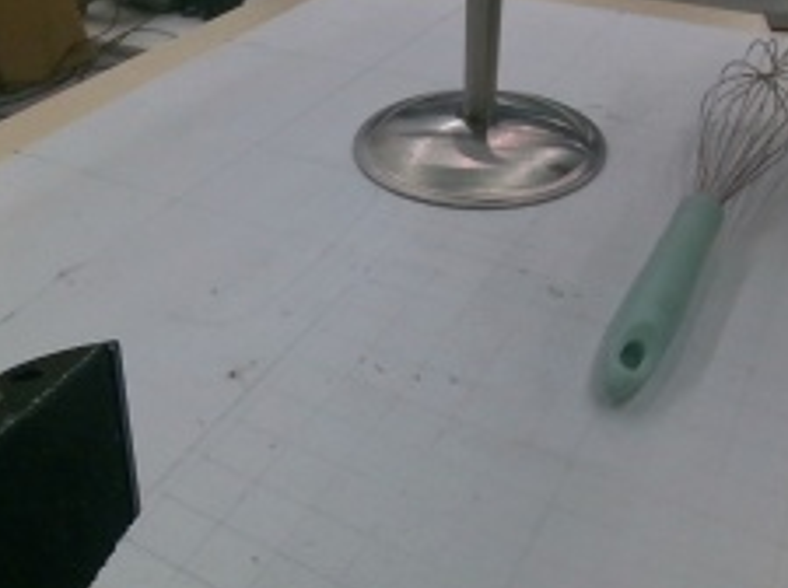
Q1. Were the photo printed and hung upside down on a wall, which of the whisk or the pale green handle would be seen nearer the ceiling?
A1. The pale green handle

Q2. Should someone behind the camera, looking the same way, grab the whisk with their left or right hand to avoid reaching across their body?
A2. Right

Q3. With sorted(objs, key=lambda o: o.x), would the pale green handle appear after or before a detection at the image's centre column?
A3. After

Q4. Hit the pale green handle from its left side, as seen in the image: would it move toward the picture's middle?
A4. No

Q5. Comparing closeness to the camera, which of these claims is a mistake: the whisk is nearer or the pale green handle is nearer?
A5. The whisk is nearer

